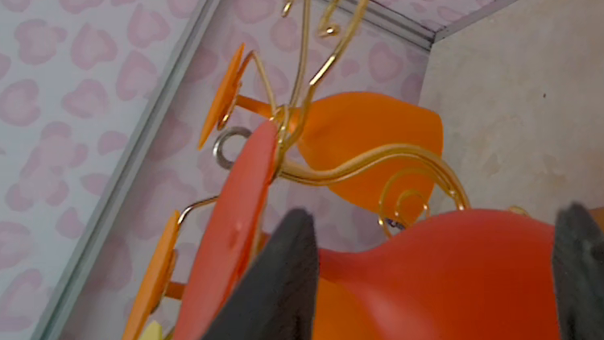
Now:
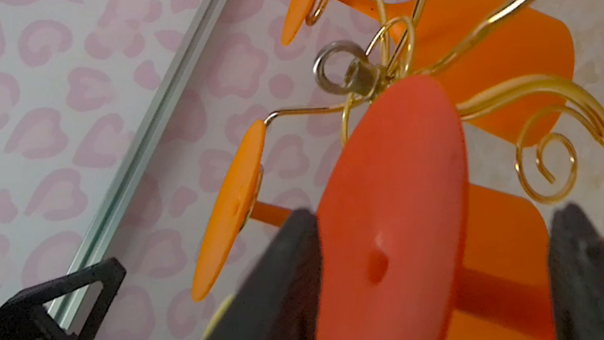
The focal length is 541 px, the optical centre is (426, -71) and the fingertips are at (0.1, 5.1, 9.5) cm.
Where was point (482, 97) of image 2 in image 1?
[348, 164]
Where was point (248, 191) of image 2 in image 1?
[152, 292]
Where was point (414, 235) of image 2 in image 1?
[249, 213]
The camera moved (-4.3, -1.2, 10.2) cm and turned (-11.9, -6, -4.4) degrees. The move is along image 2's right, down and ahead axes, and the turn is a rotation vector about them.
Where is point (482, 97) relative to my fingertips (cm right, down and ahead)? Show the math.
Match in image 1: (348, 164)
Lens distortion: small
Corrected for the turn = (348, 164) rotated by (11.9, 6, 4.4) degrees = (396, 34)
Disparity in x = 396 - 482 = -86 px
Pixels from centre = 396 - 426 = -30 px
Depth = (focal length * move right - pixels from centre * move ahead) / disparity = (541 * (-4.3) - (-30) * 10.2) / (-86) = (-2326.3 - (-306)) / (-86) = -2020.3 / (-86) = 23.5 cm
Right of the camera: about 2.4 cm
Down from the camera: about 6.8 cm
Offset = (right, down, depth) - fingertips = (2.4, 6.8, 23.5) - (0.1, 5.1, 9.5) = (2.3, 1.7, 14.0) cm
Is that point where the fingertips would close? no
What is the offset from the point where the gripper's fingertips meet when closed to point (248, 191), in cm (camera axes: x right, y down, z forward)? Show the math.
Match in image 1: (152, 292)
Lens distortion: small, but non-square pixels can throw off triangulation
Depth by eye: about 24.9 cm
Right of the camera: about -8.2 cm
Down from the camera: about 11.3 cm
Offset = (right, down, depth) - fingertips = (-8.2, 11.3, 24.9) - (0.1, 5.1, 9.5) = (-8.3, 6.2, 15.4) cm
Is that point where the fingertips would close? no
